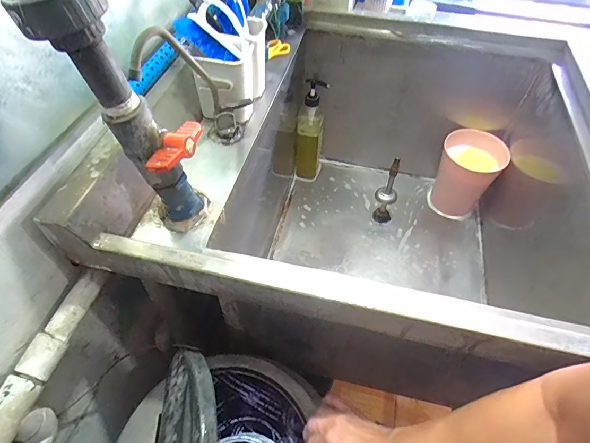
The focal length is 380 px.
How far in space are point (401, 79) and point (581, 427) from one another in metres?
0.90

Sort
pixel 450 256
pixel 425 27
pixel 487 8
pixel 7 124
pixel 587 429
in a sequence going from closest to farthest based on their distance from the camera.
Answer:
pixel 587 429 < pixel 7 124 < pixel 425 27 < pixel 450 256 < pixel 487 8

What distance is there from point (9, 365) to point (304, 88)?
0.79 meters

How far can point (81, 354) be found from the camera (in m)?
0.60

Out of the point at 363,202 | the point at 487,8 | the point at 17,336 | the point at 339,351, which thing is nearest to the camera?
the point at 17,336

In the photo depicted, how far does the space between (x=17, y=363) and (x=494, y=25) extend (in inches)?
76.66

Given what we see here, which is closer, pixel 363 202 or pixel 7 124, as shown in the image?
pixel 7 124

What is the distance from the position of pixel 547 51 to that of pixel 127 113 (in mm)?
911

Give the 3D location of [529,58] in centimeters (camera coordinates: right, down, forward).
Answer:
(52.3, -36.4, 85.8)

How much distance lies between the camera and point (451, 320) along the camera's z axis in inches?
15.71

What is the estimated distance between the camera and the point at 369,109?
114.3 centimetres

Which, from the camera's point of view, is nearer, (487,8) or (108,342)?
(108,342)

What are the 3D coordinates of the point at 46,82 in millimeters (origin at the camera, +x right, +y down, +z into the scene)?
(-272, -152, 421)

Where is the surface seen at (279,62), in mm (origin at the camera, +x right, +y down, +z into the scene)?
(-31, -329, 797)

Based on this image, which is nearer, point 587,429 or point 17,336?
point 587,429

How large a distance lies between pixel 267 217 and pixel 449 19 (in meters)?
1.25

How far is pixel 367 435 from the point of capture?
486mm

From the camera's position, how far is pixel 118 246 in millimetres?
442

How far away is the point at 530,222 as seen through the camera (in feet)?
3.66

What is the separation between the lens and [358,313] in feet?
1.36

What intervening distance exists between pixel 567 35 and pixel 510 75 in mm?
1199

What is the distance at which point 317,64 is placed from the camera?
99.1 cm

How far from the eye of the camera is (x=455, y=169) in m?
0.94
